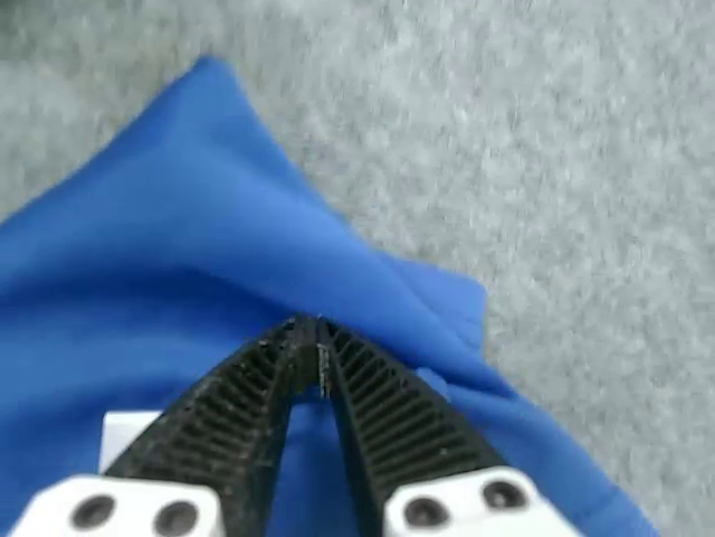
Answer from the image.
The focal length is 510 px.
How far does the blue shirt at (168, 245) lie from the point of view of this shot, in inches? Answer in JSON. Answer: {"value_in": 5.5}
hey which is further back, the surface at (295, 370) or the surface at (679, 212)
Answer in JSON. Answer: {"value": "surface at (679, 212)"}
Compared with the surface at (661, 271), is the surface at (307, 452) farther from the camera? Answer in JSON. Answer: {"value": false}
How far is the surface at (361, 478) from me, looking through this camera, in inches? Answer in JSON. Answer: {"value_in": 3.5}
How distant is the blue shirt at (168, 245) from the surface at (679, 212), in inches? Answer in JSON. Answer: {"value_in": 7.3}
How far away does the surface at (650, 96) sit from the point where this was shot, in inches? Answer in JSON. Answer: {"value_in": 7.7}
